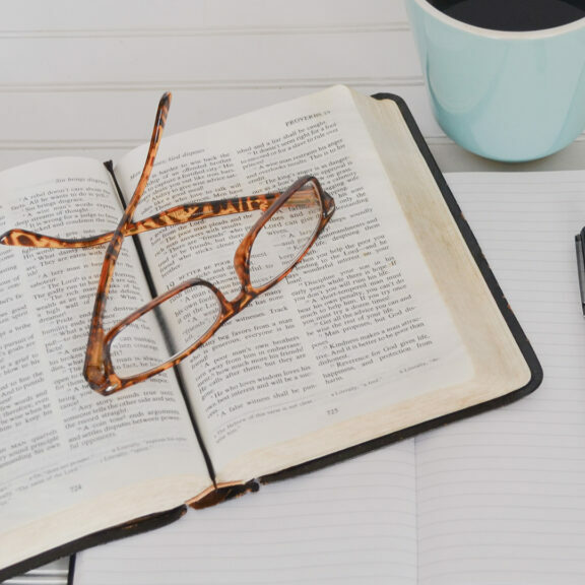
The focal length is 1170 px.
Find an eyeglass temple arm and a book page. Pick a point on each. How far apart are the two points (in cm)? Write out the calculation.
Eyeglass temple arm: at (110, 262), depth ≈ 53.7 cm
Book page: at (321, 304), depth ≈ 53.7 cm
Gap in the image plane ≈ 9.9 cm
Depth gap = 53.7 - 53.7 = 0.0 cm
Straight-line distance = √(gap in the image plane² + depth gap²) = √(9.9² + 0.0²) = 9.9 cm
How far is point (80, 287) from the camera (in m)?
0.54
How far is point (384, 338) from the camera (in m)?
0.53
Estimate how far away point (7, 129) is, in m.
0.65
